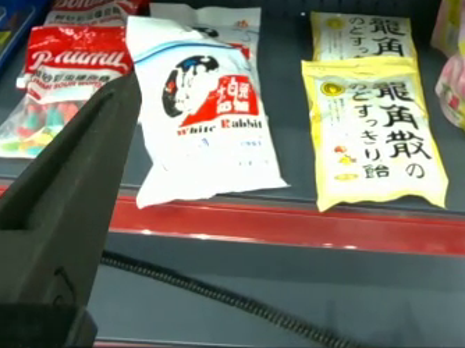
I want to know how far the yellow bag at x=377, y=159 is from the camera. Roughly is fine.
I'd estimate 0.45 m.
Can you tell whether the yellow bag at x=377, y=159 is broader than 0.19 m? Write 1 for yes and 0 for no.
0
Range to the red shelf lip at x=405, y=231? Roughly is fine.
It's roughly 0.43 m from the lens.
